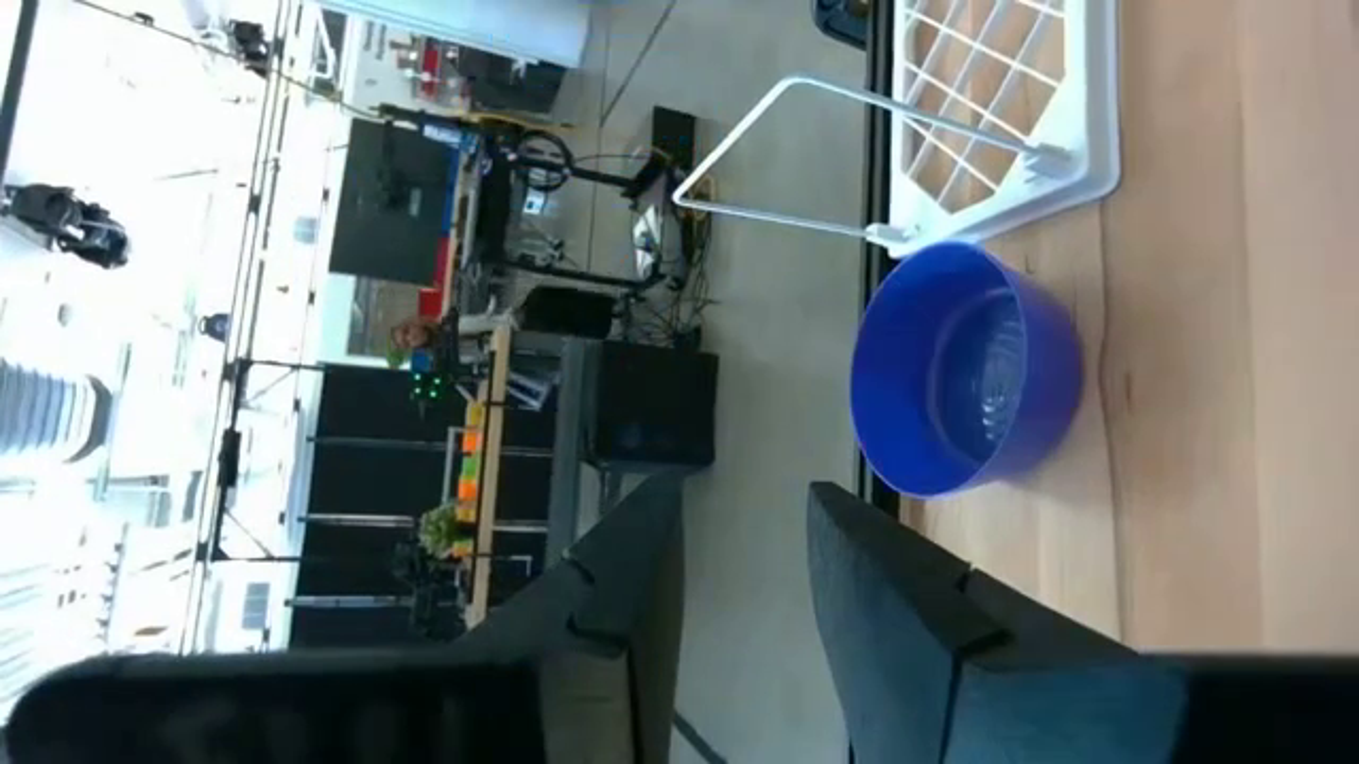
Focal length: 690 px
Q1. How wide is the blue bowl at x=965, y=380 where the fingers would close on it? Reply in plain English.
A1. Probably around 4.5 inches.

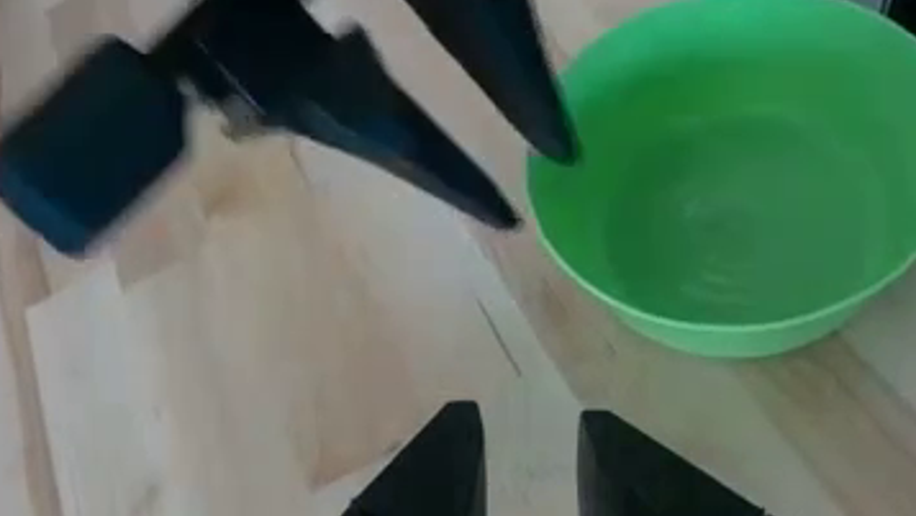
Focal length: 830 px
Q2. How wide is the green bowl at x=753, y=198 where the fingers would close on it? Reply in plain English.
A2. Probably around 4.5 inches.

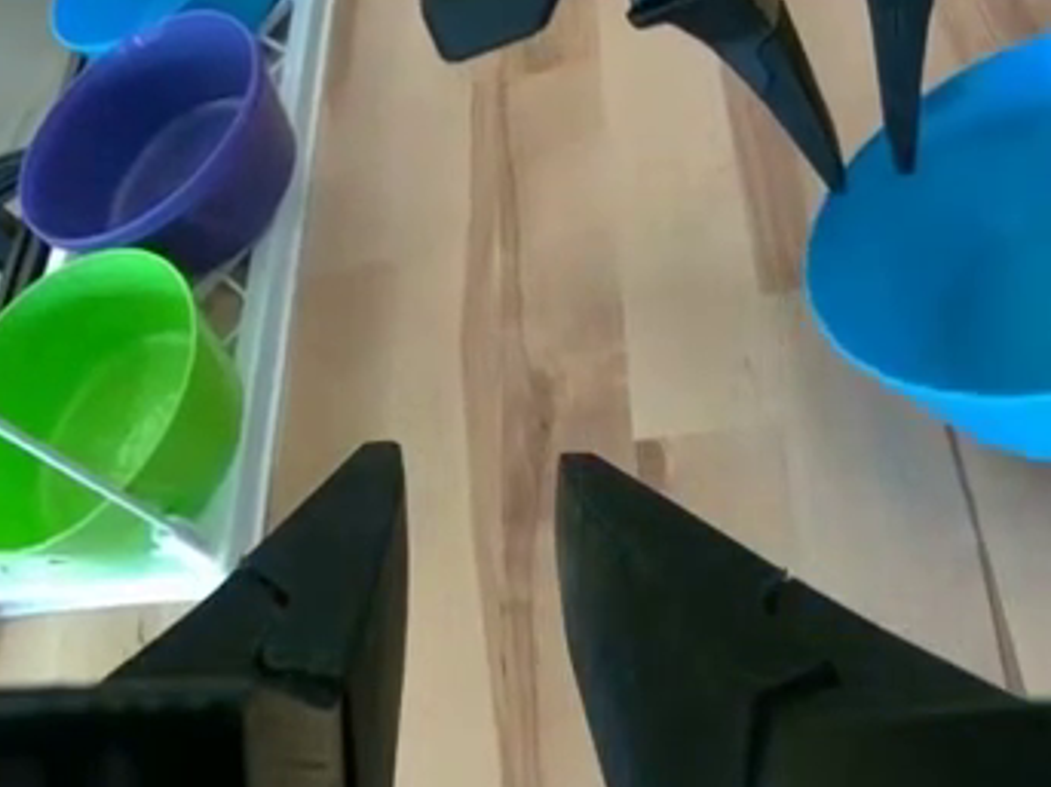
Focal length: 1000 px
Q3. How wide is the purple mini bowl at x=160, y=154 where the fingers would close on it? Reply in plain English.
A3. Probably around 4.4 inches.

